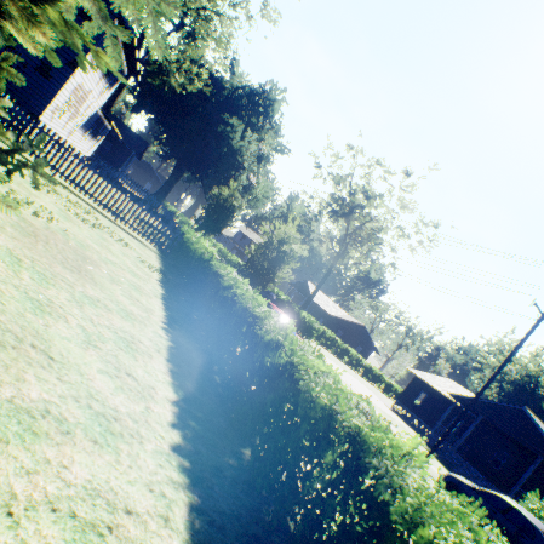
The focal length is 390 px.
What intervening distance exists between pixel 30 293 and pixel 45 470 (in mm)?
3377

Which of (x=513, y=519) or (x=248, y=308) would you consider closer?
(x=248, y=308)

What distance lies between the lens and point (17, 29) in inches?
124

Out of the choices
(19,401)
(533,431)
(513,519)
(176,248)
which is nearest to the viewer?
(19,401)

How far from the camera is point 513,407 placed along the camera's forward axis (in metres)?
28.0

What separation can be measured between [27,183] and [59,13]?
9928 millimetres

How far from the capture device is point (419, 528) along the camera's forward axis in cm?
298

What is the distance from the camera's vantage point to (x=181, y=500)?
3792mm

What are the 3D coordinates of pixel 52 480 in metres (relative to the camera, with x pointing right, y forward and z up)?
(-1.74, 2.95, -1.65)

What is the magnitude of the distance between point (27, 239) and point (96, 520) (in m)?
6.39

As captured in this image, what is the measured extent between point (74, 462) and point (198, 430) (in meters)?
2.32

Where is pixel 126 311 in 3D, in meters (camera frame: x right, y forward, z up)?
(-3.00, 7.91, -0.84)

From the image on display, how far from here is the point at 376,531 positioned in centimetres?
347

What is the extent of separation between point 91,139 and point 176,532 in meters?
37.6

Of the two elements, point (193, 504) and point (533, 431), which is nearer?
point (193, 504)

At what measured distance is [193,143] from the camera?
58.7m

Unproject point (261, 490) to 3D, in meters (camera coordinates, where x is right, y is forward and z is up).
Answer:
(-0.14, 4.65, -2.72)

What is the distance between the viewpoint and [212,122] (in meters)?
56.7

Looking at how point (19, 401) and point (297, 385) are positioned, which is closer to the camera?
point (19, 401)

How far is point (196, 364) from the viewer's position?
8.07 metres

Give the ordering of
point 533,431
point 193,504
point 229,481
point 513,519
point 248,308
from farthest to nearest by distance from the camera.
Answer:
point 533,431, point 513,519, point 248,308, point 229,481, point 193,504

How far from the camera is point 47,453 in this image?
3161 mm

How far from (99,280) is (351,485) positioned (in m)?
6.97
